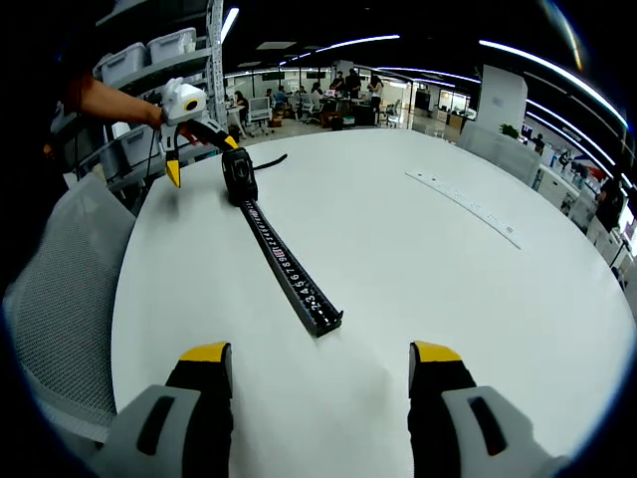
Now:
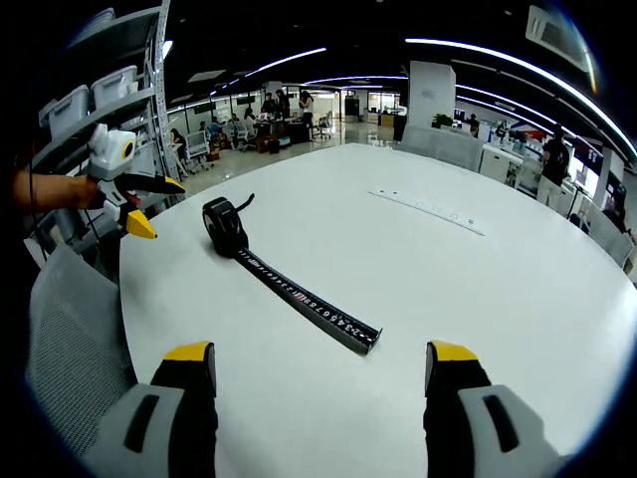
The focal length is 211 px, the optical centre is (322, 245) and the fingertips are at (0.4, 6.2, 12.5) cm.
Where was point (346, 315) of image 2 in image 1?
[314, 284]
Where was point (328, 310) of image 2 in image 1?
[299, 274]
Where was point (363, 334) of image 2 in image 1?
[322, 311]
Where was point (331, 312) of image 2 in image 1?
[301, 277]
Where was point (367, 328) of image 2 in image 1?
[329, 305]
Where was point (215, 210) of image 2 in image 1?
[229, 158]
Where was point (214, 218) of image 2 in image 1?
[228, 165]
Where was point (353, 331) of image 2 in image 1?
[313, 304]
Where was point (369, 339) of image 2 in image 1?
[326, 319]
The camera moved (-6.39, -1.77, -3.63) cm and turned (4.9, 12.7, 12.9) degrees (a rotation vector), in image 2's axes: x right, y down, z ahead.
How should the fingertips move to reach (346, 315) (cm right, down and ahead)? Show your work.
In image 1: (314, 284)
Lens distortion: small
With the camera's turn undone = (314, 284) rotated by (-4.9, -12.7, -12.9) degrees = (277, 311)
Parallax in x = 277 - 346 = -69 px
Pixels from centre = 277 - 322 = -45 px
Depth = (focal length * move right - pixels from centre * move ahead) / parallax = (211 * (-6.39) - (-45) * (-3.63)) / (-69) = (-1348.29 - 163.35) / (-69) = -1511.64 / (-69) = 21.9 cm
Right of the camera ≈ 2.7 cm
Down from the camera ≈ 7.5 cm
Offset = (right, down, depth) - fingertips = (2.7, 7.5, 21.9) - (0.4, 6.2, 12.5) = (2.3, 1.3, 9.4) cm
Is that point where the fingertips would close? no
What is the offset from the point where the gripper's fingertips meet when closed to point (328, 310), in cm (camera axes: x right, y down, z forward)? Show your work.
In image 1: (299, 274)
Lens distortion: small
With the camera's turn undone = (299, 274) rotated by (-4.9, -12.7, -12.9) degrees = (259, 305)
Parallax in x = 259 - 328 = -69 px
Pixels from centre = 259 - 322 = -63 px
Depth = (focal length * move right - pixels from centre * move ahead) / parallax = (211 * (-6.39) - (-63) * (-3.63)) / (-69) = (-1348.29 - 228.69) / (-69) = -1576.98 / (-69) = 22.9 cm
Right of the camera ≈ 0.8 cm
Down from the camera ≈ 7.2 cm
Offset = (right, down, depth) - fingertips = (0.8, 7.2, 22.9) - (0.4, 6.2, 12.5) = (0.4, 1.0, 10.4) cm
Is that point where the fingertips would close? no
